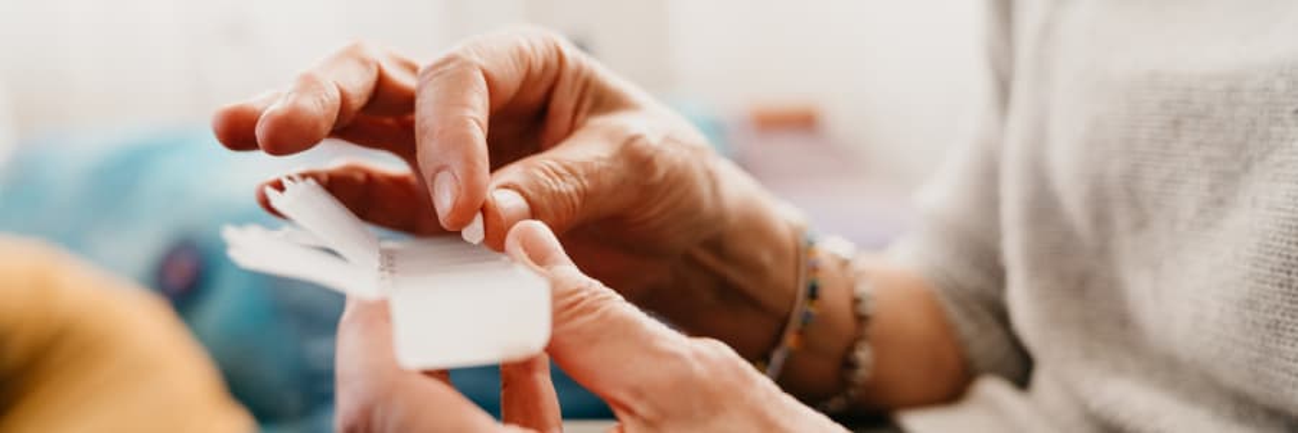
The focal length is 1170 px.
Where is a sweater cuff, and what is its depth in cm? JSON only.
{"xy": [968, 299], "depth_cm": 41.9}
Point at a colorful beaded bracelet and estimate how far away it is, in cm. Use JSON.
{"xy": [799, 309], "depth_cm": 37.8}
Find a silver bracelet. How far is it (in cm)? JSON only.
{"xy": [858, 350], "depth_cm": 39.1}
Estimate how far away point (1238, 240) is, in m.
0.299
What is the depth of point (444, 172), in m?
0.261
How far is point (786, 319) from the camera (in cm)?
37.8
